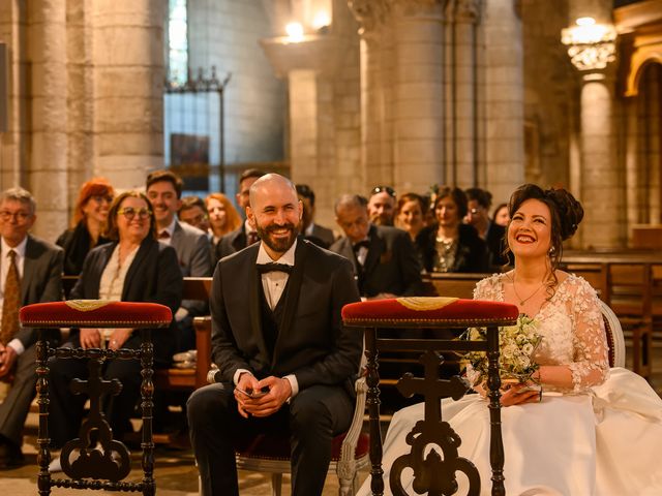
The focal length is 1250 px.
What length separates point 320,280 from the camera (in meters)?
5.17

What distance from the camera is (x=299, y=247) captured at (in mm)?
5234

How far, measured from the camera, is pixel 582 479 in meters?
4.61

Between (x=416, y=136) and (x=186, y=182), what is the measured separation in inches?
502

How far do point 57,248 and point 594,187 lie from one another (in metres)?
15.6

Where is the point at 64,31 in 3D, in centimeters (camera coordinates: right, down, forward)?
(-213, -173, 998)

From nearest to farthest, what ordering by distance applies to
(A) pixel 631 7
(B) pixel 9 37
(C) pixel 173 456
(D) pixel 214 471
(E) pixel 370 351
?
(E) pixel 370 351
(D) pixel 214 471
(C) pixel 173 456
(B) pixel 9 37
(A) pixel 631 7

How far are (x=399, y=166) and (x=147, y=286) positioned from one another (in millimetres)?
8355

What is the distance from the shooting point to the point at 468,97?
1559 centimetres

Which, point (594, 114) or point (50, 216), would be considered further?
point (594, 114)

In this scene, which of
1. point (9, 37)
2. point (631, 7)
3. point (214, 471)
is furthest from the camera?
point (631, 7)

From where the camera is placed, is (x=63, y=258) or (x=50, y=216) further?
(x=50, y=216)

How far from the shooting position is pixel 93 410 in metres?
4.80

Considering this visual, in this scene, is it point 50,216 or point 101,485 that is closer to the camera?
point 101,485

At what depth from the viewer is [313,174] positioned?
21.4 meters

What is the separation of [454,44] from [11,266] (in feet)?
29.4

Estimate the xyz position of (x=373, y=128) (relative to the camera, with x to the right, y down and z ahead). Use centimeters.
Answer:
(57, -158, 1656)

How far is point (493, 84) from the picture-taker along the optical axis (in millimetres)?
15898

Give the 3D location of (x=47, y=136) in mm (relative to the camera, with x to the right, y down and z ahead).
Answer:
(-2251, -881, 9906)

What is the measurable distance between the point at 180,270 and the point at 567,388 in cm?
310

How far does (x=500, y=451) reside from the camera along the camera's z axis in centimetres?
405

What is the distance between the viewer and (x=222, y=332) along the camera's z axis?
5.28 metres

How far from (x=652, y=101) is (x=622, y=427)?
20595 millimetres
